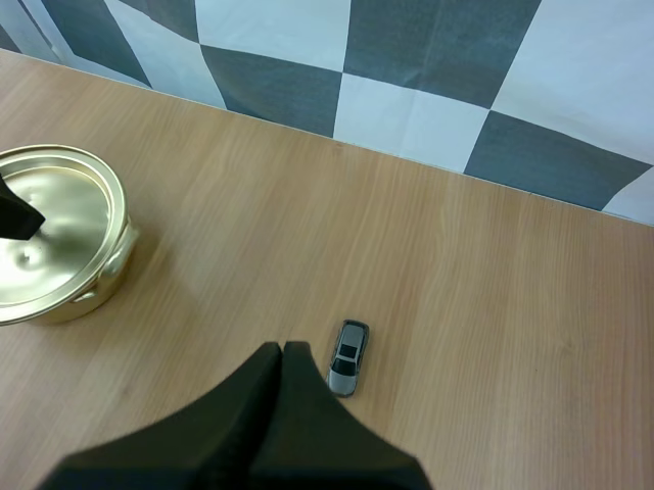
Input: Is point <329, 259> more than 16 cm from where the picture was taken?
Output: yes
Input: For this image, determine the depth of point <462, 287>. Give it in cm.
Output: 39.4 cm
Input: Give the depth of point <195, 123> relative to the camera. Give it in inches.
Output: 18.8 in
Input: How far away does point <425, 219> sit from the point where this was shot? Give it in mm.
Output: 427 mm
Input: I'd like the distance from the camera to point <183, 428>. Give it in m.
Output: 0.063 m
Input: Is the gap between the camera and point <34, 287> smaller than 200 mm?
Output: no
